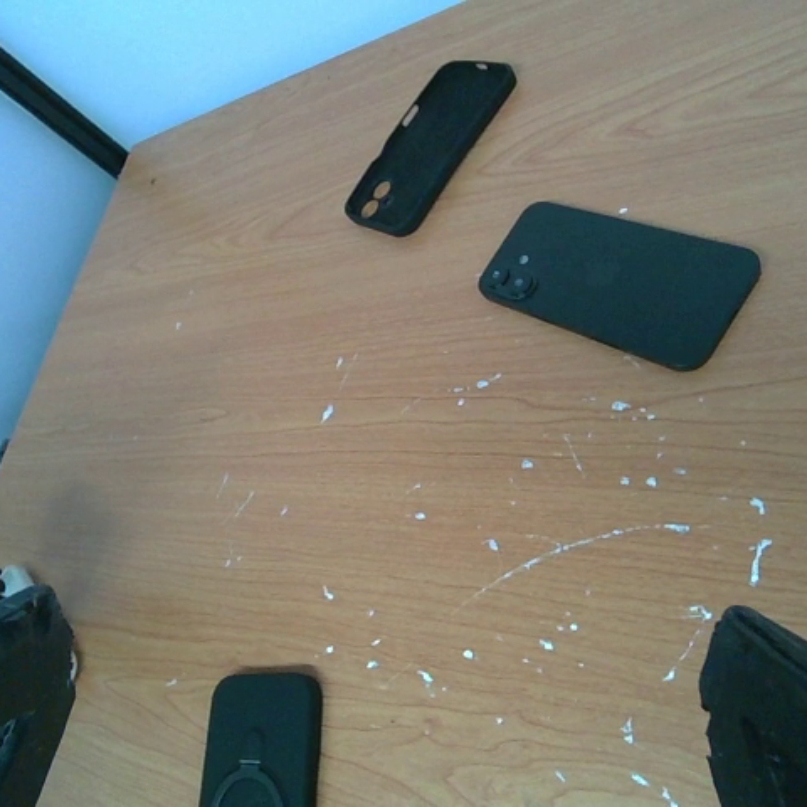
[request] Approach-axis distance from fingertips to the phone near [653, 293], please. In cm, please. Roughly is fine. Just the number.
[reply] 26
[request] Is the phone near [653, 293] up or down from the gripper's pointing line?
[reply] down
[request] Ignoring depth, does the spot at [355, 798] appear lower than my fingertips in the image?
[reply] Yes
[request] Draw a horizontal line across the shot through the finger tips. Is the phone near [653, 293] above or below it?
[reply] Above
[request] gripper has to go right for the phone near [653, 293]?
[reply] Yes
